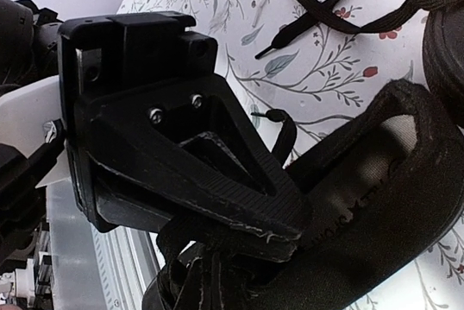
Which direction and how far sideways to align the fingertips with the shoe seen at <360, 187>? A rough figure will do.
7 centimetres to the right.
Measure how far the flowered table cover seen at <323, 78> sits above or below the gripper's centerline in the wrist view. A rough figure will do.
4 centimetres up.
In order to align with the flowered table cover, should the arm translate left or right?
Right.
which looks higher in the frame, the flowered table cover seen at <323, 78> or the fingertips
The flowered table cover seen at <323, 78>.
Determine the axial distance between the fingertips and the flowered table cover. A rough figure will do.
11 centimetres.
